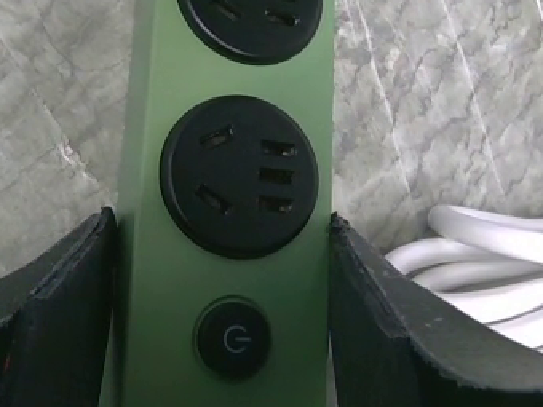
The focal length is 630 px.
1. Is the round switch button at (232, 332) wider than a width of 30 mm? True or false?
False.
2. What should the robot do to move the round switch button at (232, 332) to where the green power strip at (214, 387) is? Give the distances along the camera's left/right, up/down and forward/back. Use mm.
left: 3 / down: 11 / back: 1
